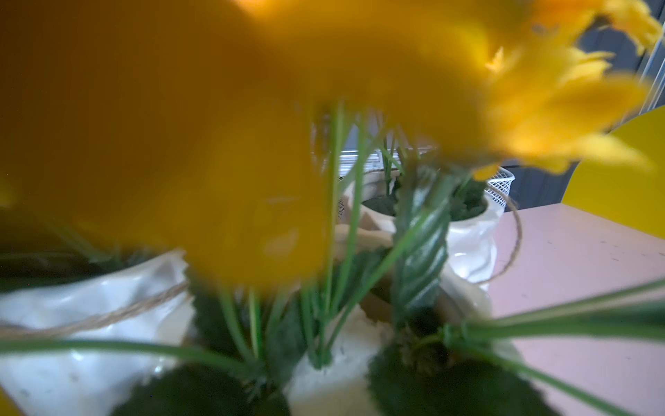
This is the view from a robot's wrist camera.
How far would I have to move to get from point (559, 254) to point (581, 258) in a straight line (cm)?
~1.5 cm

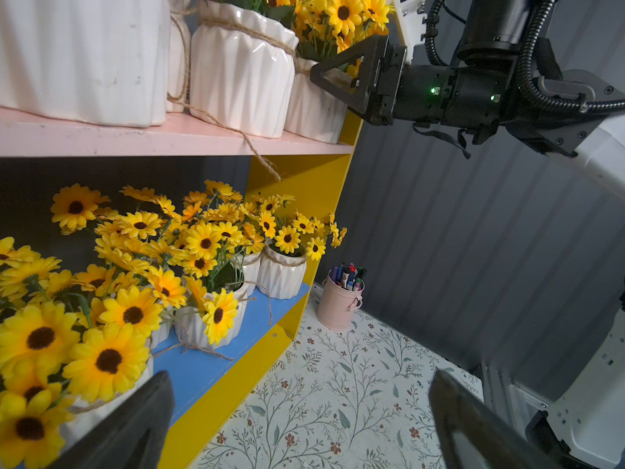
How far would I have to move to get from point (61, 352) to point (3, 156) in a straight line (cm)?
~10.9 cm

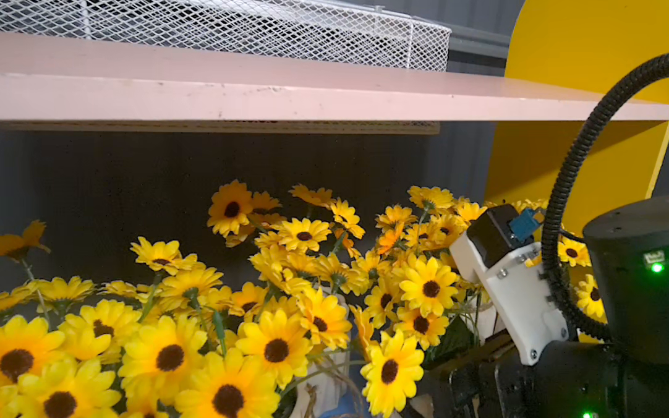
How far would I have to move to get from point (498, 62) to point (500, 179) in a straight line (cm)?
~22.4 cm

